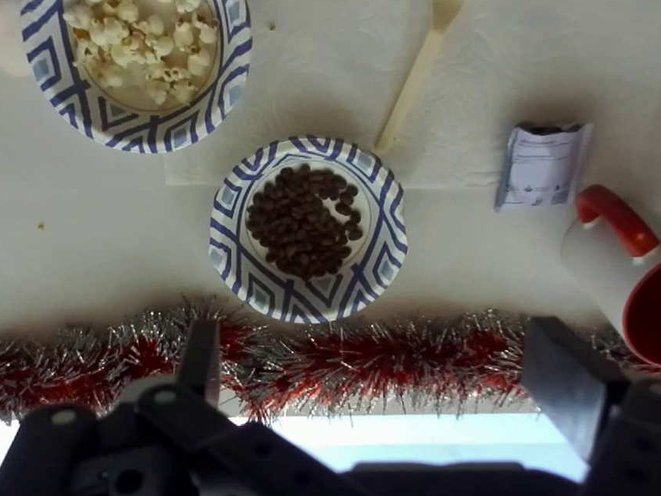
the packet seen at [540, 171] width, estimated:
6 centimetres
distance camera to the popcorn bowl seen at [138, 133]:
40 centimetres
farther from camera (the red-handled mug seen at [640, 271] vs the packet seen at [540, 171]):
the packet
